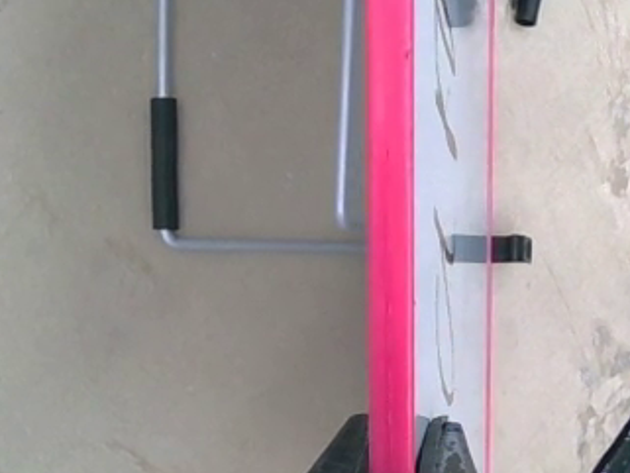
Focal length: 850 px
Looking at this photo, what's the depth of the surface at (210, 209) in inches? 14.3 in
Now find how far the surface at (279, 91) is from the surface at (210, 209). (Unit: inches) 2.3 in
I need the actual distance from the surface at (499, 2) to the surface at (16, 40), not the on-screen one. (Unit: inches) 8.8 in
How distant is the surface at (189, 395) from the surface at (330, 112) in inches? 5.4 in
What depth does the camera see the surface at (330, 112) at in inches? 15.2 in
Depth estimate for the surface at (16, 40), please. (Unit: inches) 13.2 in
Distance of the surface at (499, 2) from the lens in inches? 16.7 in
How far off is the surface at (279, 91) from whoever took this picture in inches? 14.8 in
